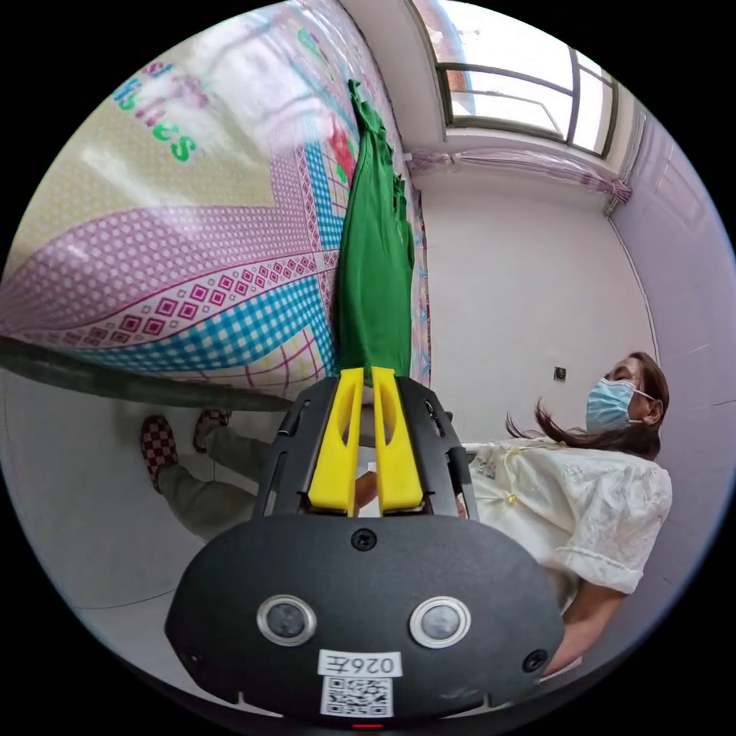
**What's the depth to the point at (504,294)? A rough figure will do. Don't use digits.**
One hundred forty-one centimetres.

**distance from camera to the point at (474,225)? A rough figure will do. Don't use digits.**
One hundred fifty-one centimetres.

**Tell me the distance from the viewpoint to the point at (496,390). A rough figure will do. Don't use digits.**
One hundred thirty-eight centimetres.

